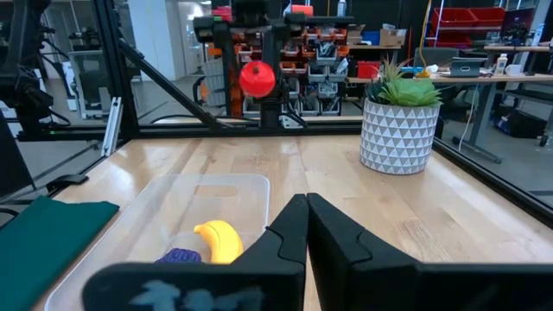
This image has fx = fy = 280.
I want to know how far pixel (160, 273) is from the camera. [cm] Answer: 3.4
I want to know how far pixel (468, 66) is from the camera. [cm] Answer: 219.0
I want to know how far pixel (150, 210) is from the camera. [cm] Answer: 40.9
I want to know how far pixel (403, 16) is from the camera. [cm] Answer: 351.3
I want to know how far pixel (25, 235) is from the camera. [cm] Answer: 33.4
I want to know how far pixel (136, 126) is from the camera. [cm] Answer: 69.5
